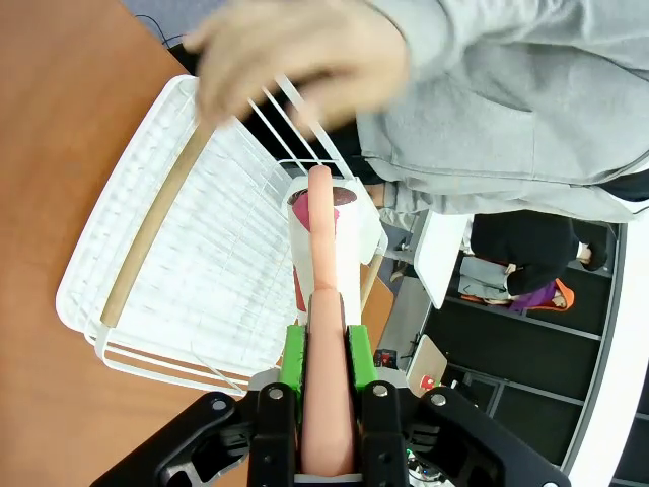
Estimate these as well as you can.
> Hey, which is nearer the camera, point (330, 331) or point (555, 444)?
Point (330, 331)
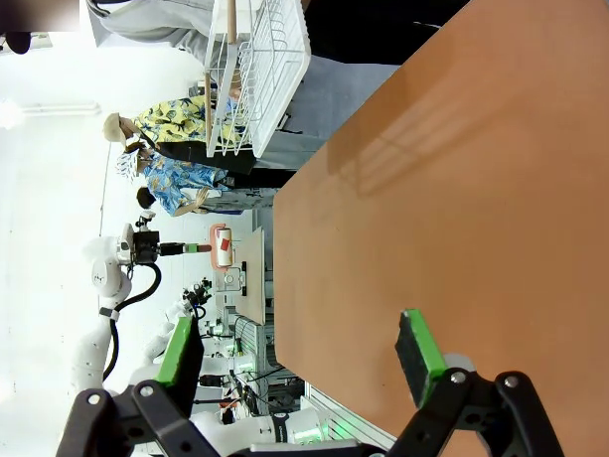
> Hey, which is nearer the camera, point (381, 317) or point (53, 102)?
Point (381, 317)
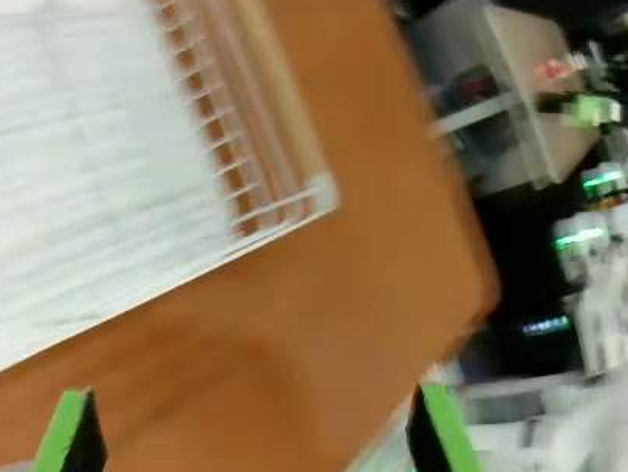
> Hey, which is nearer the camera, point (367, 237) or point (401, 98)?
Point (367, 237)
